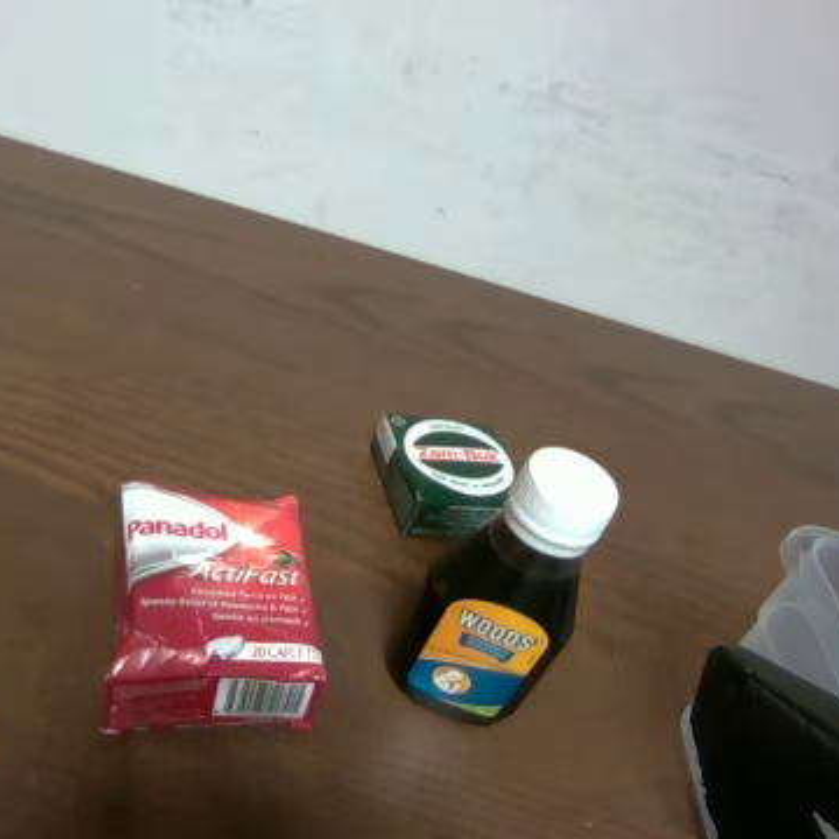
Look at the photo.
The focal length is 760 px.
Question: Which is closer to the manipulator's fingertips, the small green box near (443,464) or the red Panadol pack?
Answer: red Panadol pack

